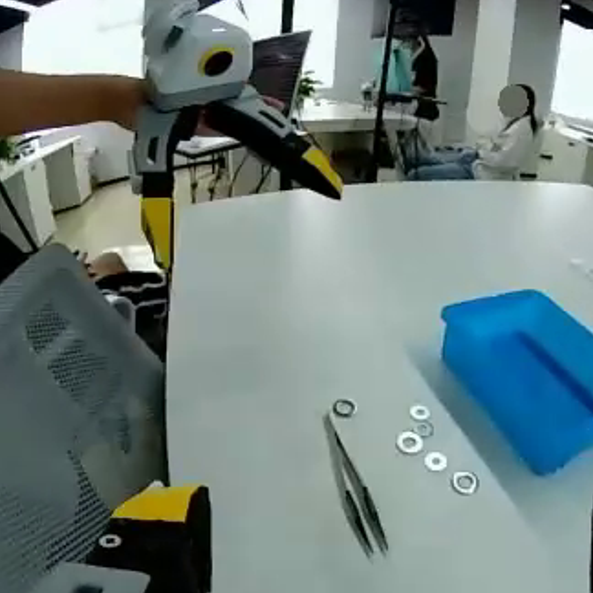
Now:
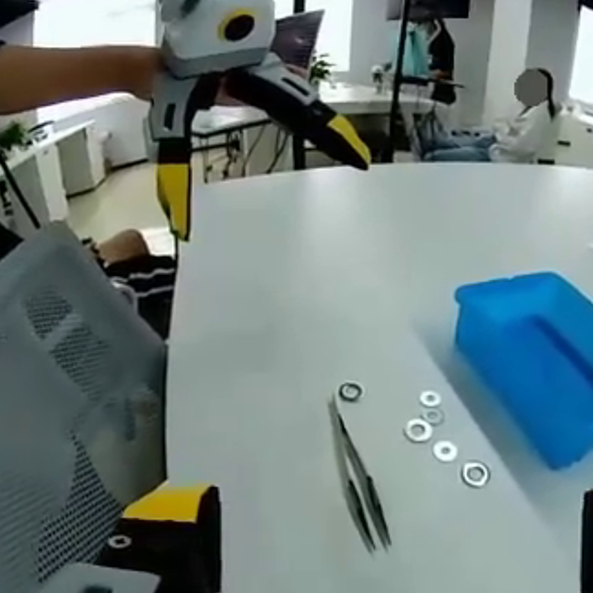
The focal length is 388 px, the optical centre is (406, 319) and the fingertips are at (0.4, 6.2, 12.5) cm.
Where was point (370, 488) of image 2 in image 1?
[366, 497]
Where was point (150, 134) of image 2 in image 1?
[134, 166]
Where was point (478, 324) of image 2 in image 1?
[464, 341]
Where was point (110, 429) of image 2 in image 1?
[106, 442]
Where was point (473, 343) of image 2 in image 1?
[459, 358]
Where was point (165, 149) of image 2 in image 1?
[148, 182]
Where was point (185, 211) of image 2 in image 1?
[169, 244]
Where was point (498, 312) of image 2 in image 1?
[483, 328]
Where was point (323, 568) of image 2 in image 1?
[323, 575]
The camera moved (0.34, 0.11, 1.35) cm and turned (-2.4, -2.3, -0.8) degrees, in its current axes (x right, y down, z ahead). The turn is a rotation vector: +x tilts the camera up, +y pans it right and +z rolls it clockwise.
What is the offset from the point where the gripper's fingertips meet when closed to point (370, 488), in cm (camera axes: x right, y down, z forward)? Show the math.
Same point in image 1: (366, 497)
Lens distortion: too large to triangulate
Depth by eye ≈ 22.9 cm
Right of the camera ≈ -2.3 cm
Down from the camera ≈ 10.7 cm
From the fingertips = (right, down, depth) - fingertips = (-2.3, 10.7, 22.9) - (0.4, 6.2, 12.5) = (-2.7, 4.5, 10.4) cm
If I closed now, would that point be between the fingertips? no
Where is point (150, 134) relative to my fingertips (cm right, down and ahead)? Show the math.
Same point in image 1: (134, 166)
Lens distortion: too large to triangulate
Depth by eye ≈ 19.0 cm
Right of the camera ≈ -16.6 cm
Down from the camera ≈ -12.0 cm
From the fingertips = (right, down, depth) - fingertips = (-16.6, -12.0, 19.0) - (0.4, 6.2, 12.5) = (-17.0, -18.2, 6.5) cm
If I closed now, would that point be between the fingertips? no
